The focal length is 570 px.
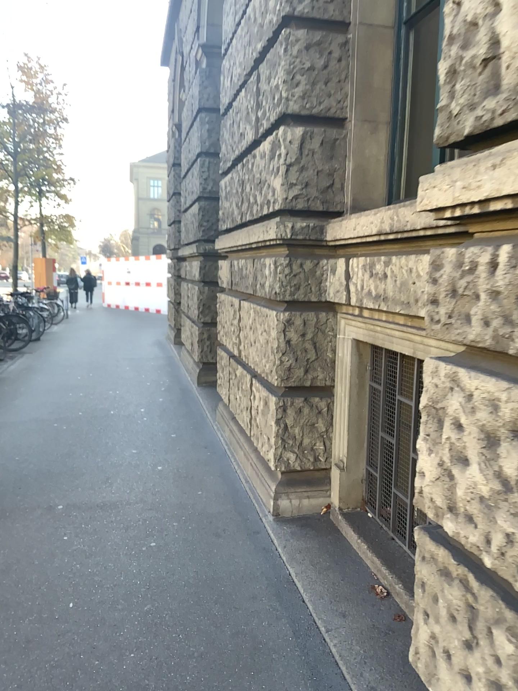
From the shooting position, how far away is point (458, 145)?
1495 millimetres

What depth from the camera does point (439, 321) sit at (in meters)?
1.59

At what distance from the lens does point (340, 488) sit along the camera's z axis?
3.33 meters

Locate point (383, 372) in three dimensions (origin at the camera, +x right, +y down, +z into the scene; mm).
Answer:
(669, 185, 3070)

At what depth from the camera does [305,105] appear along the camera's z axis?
327cm

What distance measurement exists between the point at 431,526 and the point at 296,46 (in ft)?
9.14

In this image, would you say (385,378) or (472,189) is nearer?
(472,189)

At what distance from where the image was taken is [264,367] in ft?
12.2

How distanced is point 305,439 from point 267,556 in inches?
27.9

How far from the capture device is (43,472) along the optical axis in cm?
429

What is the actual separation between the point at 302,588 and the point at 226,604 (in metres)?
0.36

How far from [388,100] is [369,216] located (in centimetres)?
97

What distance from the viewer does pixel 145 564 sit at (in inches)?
116

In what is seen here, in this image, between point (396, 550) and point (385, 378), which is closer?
point (396, 550)

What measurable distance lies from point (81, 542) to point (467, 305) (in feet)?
8.52

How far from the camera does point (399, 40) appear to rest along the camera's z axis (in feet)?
10.4

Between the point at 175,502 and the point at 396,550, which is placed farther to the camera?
the point at 175,502

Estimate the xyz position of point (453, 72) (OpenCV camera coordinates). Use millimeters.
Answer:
(506, -685, 1487)

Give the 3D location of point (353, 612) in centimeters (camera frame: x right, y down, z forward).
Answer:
(41, 119, 248)

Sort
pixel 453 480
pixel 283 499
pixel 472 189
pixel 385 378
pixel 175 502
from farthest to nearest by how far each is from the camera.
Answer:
pixel 175 502 > pixel 283 499 > pixel 385 378 > pixel 453 480 > pixel 472 189

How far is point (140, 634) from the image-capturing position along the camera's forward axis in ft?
7.84

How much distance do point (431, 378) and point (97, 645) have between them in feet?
5.75

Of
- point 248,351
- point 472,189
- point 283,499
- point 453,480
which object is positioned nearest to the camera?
point 472,189
